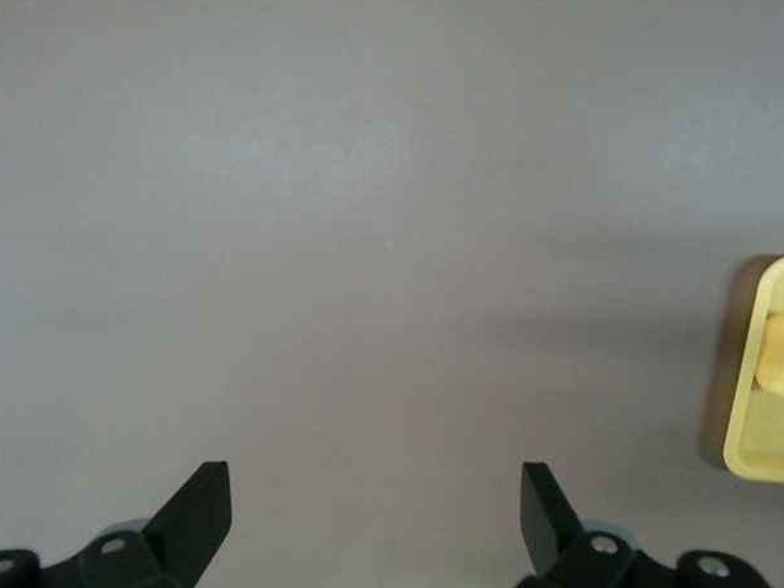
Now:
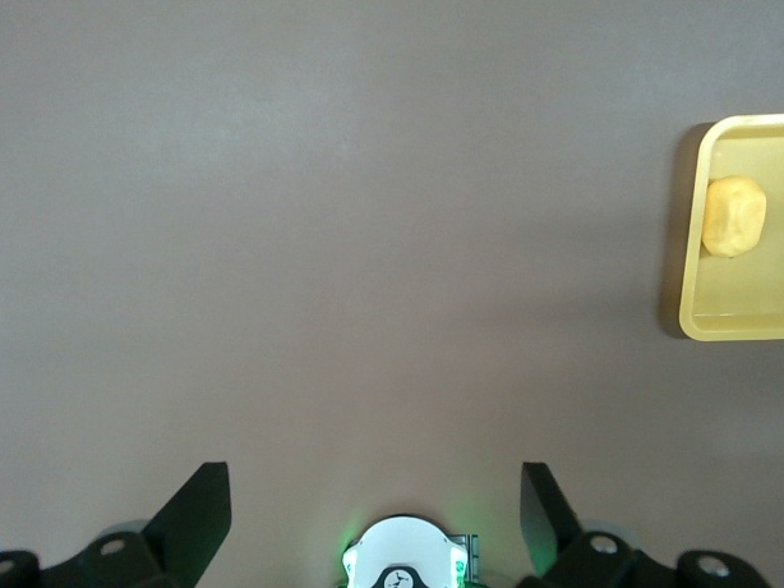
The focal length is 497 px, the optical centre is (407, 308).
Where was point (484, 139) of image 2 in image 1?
[534, 249]
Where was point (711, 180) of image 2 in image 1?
[771, 314]
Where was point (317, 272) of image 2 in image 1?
[349, 361]
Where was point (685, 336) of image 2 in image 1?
[727, 469]
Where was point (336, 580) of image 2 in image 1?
out of view
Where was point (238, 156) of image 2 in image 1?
[283, 239]
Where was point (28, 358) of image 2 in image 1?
[53, 410]
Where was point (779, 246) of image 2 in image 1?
out of view
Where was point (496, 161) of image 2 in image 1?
[544, 271]
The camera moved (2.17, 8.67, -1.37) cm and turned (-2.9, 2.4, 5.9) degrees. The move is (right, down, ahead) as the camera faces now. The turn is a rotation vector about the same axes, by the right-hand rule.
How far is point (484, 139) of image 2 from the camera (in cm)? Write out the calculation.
In image 1: (534, 249)
Lens distortion: small
Corrected for the turn = (534, 249) rotated by (2.9, -2.4, -5.9) degrees = (505, 212)
Disparity in y = 212 - 139 = 73 px
Pixels from centre = 212 - 308 = -96 px
Depth = (focal length · move down - pixels from centre · move ahead) / disparity = (497 · 8.67 - (-96) · (-1.37)) / 73 = (4308.99 - 131.52) / 73 = 4177.47 / 73 = 57.2 cm
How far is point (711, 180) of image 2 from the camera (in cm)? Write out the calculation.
In image 1: (771, 314)
Lens distortion: small
Corrected for the turn = (771, 314) rotated by (2.9, -2.4, -5.9) degrees = (738, 254)
Disparity in y = 254 - 180 = 74 px
Pixels from centre = 254 - 308 = -54 px
Depth = (focal length · move down - pixels from centre · move ahead) / disparity = (497 · 8.67 - (-54) · (-1.37)) / 74 = (4308.99 - 73.98) / 74 = 4235.01 / 74 = 57.2 cm
